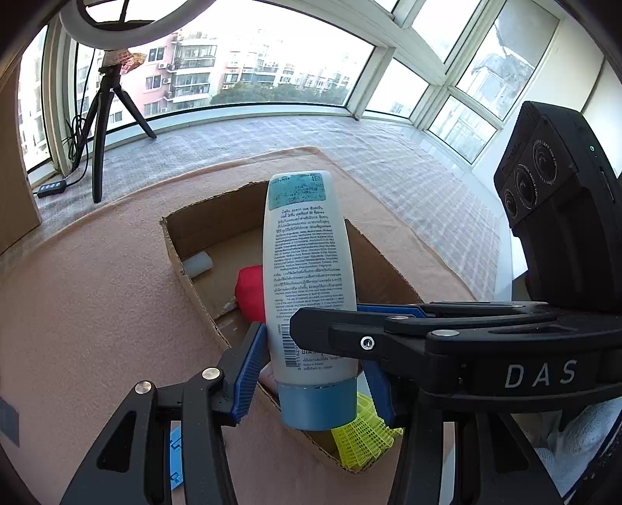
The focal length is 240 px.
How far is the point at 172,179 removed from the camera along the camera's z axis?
31.4 cm

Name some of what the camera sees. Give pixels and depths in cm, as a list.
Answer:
- open cardboard box (182, 249): 23.5 cm
- small white cylinder (197, 264): 23.7 cm
- white lotion bottle (307, 272): 11.5 cm
- blue cap (318, 404): 9.7 cm

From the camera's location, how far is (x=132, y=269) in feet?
0.71

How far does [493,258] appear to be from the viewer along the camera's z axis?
55.1 centimetres

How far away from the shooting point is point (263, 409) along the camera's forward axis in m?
0.19

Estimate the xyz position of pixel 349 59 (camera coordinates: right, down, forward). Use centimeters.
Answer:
(13.2, -71.5, 60.5)

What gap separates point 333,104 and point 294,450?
3.238ft

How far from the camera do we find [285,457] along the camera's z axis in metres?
0.17

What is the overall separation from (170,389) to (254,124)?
60.2 centimetres

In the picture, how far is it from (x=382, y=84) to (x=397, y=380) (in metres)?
1.16

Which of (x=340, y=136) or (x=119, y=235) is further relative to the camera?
(x=340, y=136)

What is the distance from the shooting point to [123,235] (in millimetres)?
234

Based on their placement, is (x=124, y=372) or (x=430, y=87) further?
(x=430, y=87)

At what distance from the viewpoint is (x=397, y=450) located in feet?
0.63

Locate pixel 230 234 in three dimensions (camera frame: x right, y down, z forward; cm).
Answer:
(-10.0, -3.5, 28.0)

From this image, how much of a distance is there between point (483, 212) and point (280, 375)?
1000 mm

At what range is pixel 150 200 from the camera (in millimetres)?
278

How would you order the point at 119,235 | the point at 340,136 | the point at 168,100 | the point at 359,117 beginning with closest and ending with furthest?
the point at 119,235, the point at 168,100, the point at 340,136, the point at 359,117
